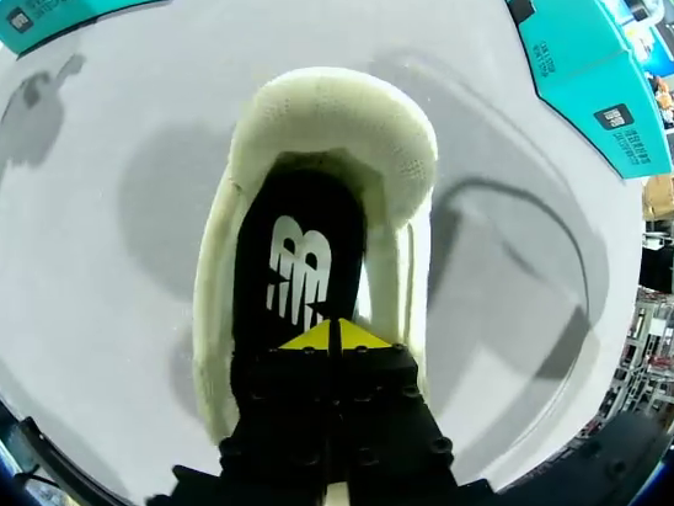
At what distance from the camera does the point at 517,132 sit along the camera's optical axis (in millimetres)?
185

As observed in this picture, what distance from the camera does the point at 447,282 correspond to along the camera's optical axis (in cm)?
17.9

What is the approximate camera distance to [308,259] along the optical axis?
11.8 centimetres

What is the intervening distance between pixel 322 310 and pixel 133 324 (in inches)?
5.58

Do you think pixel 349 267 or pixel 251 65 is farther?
pixel 251 65

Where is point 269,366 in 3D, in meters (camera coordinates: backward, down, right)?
(-0.074, 0.035, -0.020)

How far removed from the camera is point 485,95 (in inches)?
6.91

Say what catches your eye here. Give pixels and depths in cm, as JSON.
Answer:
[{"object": "black insole", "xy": [299, 253], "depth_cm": 11.6}]

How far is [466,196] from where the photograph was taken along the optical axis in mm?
177

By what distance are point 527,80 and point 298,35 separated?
252 millimetres

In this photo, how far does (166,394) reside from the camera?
5.79 inches

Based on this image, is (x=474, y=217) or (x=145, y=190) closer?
(x=145, y=190)

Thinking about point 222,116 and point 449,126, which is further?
point 449,126

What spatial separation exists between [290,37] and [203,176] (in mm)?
123

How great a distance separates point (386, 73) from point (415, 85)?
0.024m

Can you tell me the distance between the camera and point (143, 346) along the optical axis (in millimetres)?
142

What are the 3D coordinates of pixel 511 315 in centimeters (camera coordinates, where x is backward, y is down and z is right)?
(-19.6, 6.2, 15.8)

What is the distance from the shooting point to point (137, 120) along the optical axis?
5.06 inches
